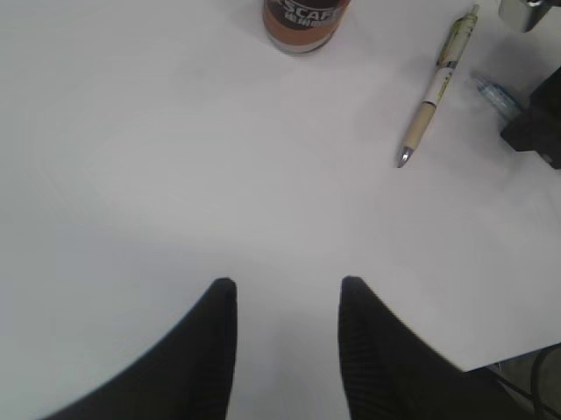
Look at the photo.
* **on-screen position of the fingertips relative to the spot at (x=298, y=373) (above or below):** above
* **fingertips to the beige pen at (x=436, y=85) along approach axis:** 247 mm
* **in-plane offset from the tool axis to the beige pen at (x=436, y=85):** 118 mm right, then 31 mm up
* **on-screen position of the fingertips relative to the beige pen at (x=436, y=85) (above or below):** below
